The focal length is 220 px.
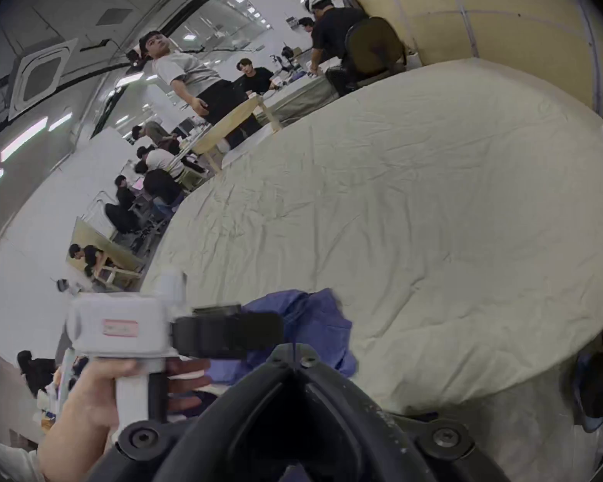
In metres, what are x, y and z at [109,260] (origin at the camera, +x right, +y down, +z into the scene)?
(-3.718, 0.323, 3.174)

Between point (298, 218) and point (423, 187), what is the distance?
0.29m

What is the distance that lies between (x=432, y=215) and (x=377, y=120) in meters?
0.45

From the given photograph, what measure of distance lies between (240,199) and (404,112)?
2.156 feet

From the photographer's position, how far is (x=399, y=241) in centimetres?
34.8

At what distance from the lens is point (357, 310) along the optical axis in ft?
1.04

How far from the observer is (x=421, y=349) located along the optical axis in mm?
232

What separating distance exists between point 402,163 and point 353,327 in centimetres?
37.4

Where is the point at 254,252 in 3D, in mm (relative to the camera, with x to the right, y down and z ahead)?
(-120, 29, 552)

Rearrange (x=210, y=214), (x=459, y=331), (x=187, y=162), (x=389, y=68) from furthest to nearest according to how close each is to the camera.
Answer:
1. (x=187, y=162)
2. (x=389, y=68)
3. (x=210, y=214)
4. (x=459, y=331)

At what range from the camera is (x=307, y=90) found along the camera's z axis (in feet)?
5.92

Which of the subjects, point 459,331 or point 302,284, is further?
point 302,284

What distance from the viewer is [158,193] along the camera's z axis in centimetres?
314.0

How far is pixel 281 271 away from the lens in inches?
17.99

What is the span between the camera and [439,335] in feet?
0.75

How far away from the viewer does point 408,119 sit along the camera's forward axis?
54.3cm

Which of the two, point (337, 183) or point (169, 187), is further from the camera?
point (169, 187)

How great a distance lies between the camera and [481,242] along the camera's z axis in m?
0.26

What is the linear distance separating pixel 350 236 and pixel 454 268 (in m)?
0.20

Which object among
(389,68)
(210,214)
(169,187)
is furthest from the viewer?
(169,187)

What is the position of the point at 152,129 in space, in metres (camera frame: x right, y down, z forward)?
(-2.932, -2.257, 3.340)

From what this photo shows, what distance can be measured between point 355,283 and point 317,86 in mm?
2117

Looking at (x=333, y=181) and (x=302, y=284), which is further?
(x=333, y=181)
